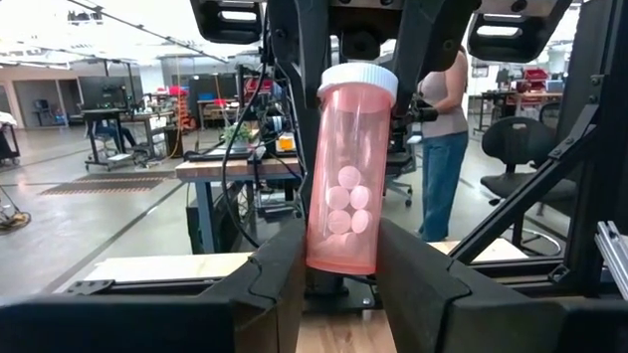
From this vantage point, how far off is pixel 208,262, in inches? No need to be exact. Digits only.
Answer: 22
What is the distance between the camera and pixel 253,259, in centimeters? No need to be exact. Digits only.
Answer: 7
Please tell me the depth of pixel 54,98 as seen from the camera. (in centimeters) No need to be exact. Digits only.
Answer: 484
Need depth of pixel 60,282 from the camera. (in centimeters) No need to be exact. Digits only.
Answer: 201
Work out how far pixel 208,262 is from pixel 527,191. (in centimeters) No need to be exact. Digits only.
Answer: 50
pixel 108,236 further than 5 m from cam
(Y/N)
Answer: N
